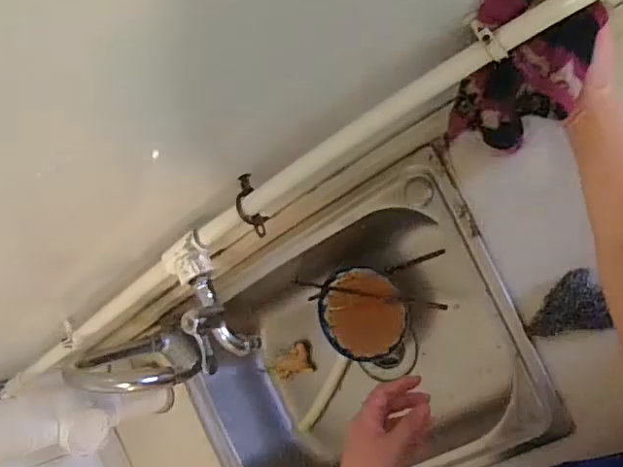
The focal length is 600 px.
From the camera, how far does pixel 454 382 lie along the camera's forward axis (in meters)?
0.85

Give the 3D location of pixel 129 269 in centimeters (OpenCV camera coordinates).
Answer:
(-23.5, 4.4, 74.2)

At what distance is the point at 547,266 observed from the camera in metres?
0.64

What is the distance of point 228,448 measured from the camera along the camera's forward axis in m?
0.90

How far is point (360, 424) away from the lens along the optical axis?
544 millimetres

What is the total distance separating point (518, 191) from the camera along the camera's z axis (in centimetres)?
65.2

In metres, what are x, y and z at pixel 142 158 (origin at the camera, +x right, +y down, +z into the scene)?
(-0.185, -0.081, 0.628)

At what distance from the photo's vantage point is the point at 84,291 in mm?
777

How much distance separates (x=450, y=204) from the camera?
691 mm

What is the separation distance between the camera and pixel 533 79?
18.55 inches

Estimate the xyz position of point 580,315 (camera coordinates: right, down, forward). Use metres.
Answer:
(0.289, 0.089, 0.594)

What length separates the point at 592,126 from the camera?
0.45 meters
